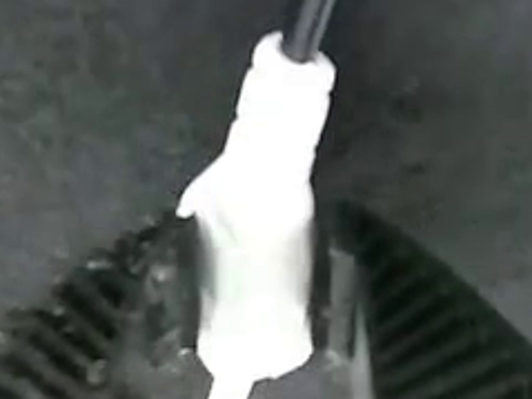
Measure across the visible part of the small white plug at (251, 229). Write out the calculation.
True size ≈ 1.4 cm
Opposite edges: (199, 225), (312, 234)
Size in the image = √((312 − 199)² + (234 − 225)²) = 113 px
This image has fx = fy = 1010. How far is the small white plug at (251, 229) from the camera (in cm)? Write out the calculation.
Depth = focal length × true size ÷ size in the image = 1010 × 1.4 ÷ 113 = 12.5 cm
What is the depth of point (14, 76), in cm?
12.2
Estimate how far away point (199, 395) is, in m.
0.16
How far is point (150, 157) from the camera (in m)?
0.13
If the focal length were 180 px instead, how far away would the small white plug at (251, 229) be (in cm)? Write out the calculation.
Depth = focal length × true size ÷ size in the image = 180 × 1.4 ÷ 113 = 2.2 cm
